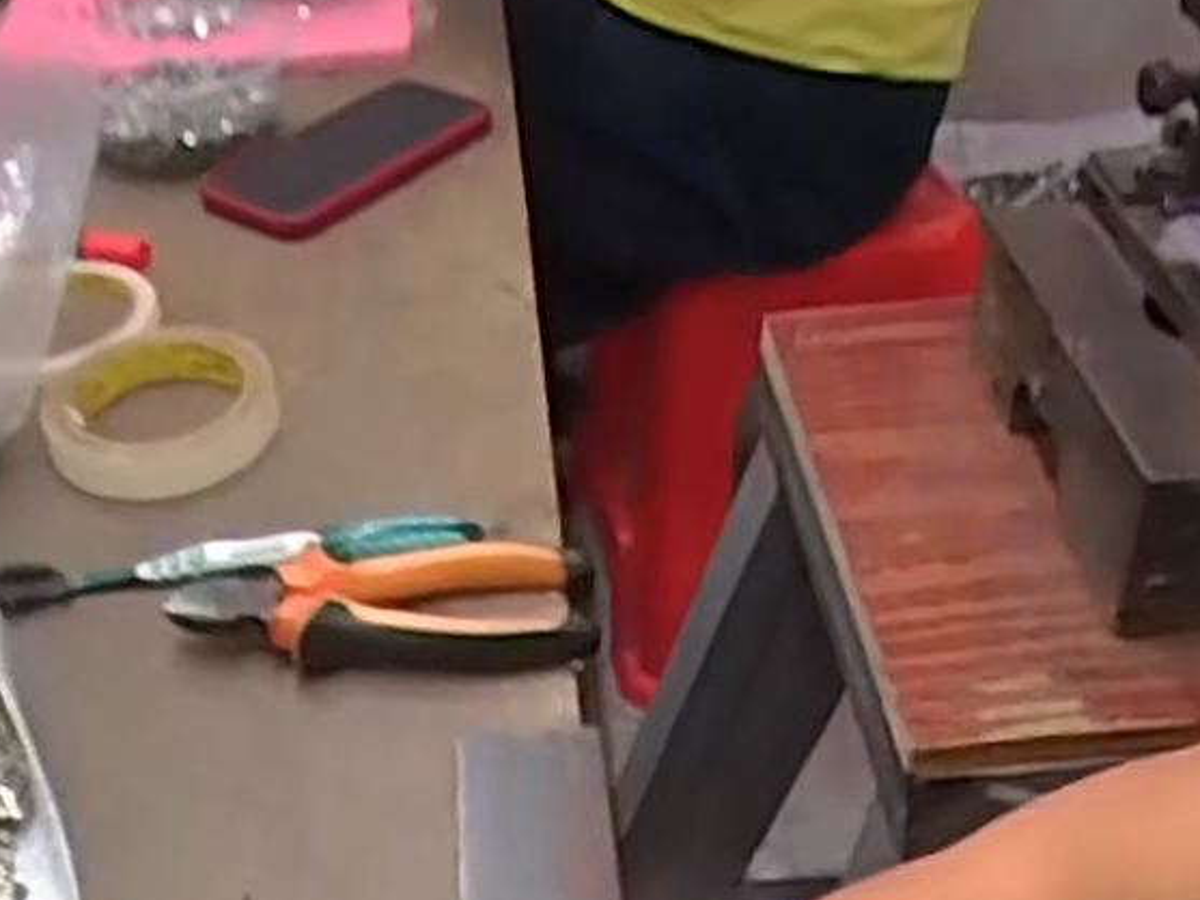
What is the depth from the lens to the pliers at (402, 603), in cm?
58.2
